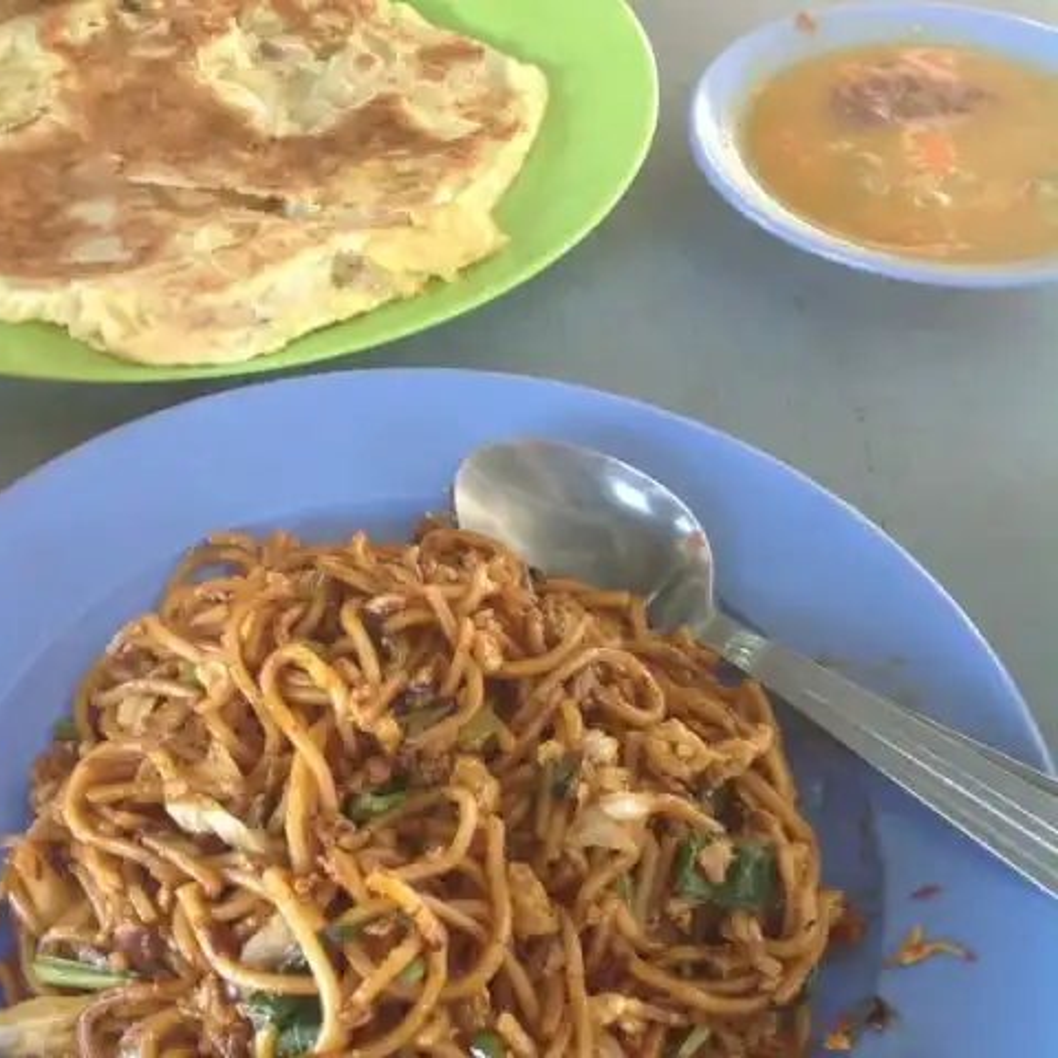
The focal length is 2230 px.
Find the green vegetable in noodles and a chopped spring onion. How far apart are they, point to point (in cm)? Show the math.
Green vegetable in noodles: at (737, 880), depth ~ 42.4 cm
Chopped spring onion: at (76, 975), depth ~ 41.2 cm
Difference across the image ~ 12.5 cm
Depth difference = 42.4 - 41.2 = 1.2 cm
Total distance = sqrt(difference across the image**2 + depth difference**2) = sqrt(12.5**2 + 1.2**2) = 12.6 cm
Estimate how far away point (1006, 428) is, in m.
0.53
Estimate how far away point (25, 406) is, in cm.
53.5
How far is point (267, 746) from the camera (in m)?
0.43
